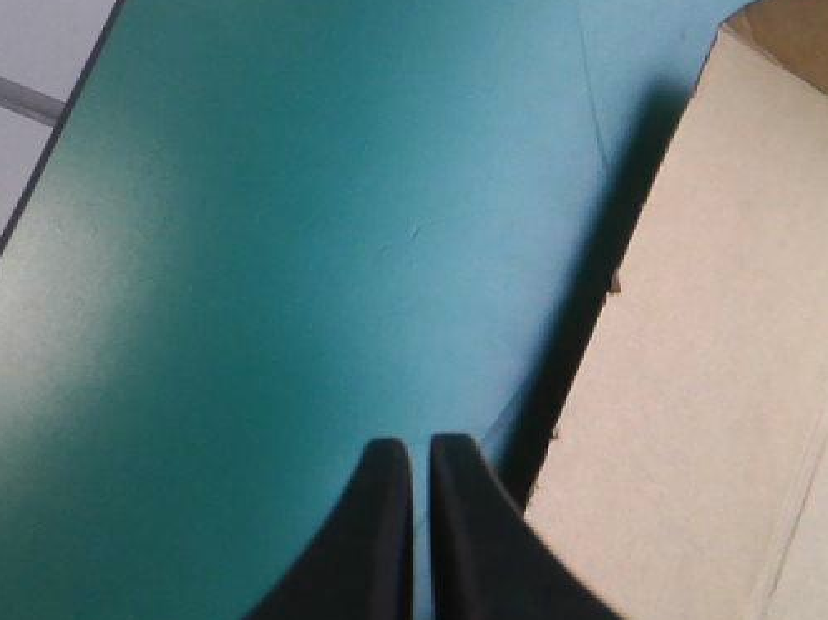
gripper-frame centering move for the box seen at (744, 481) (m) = right: 0.117, down: 0.097
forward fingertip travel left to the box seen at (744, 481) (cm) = 14.5
